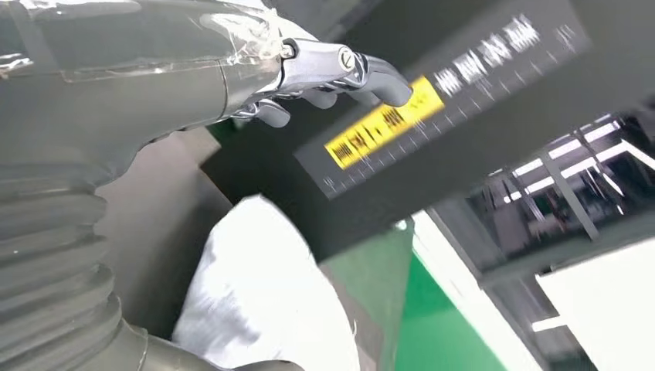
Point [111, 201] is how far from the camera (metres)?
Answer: 0.222
